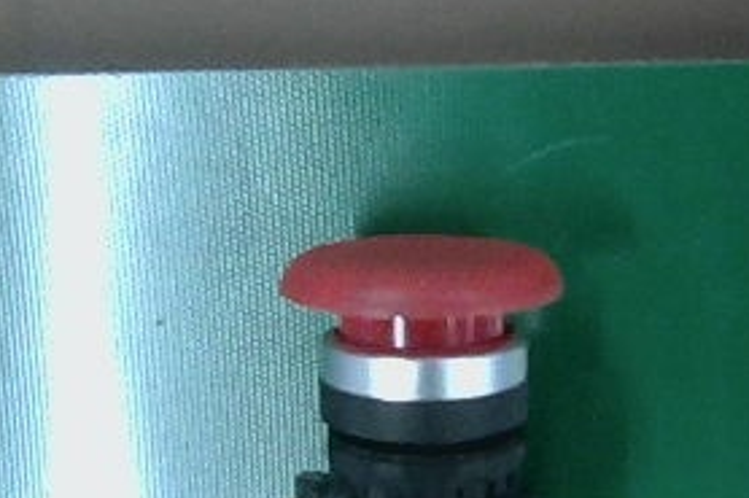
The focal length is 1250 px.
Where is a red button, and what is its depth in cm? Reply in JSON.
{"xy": [400, 292], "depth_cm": 17.3}
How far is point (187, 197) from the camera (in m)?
0.196
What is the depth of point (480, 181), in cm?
19.3
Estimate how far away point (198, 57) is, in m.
0.262
